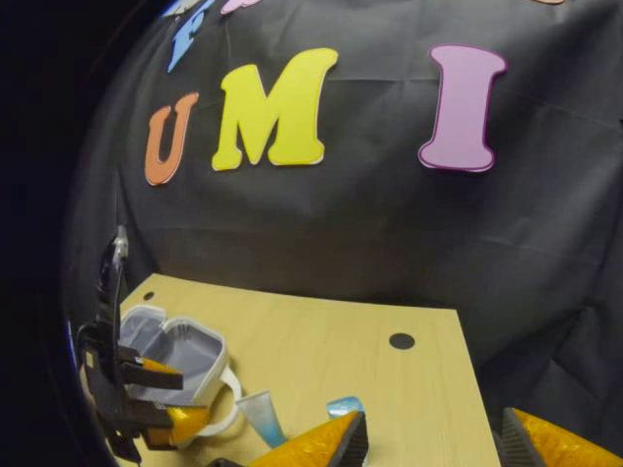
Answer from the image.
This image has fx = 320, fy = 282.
Comparing pixel (488, 386) with pixel (267, 362), the nearer to the camera is pixel (267, 362).
The estimated depth of pixel (218, 131) from the camera is 32.0 inches.
The depth of pixel (615, 368) is 19.6 inches.
A straight line from pixel (488, 386) to pixel (548, 354) would be 9.4 inches long.
Relative to the camera, pixel (488, 325) sits at a depth of 29.4 inches.
Comparing how far pixel (548, 354) and pixel (565, 119) are from the camera, the farther is pixel (548, 354).
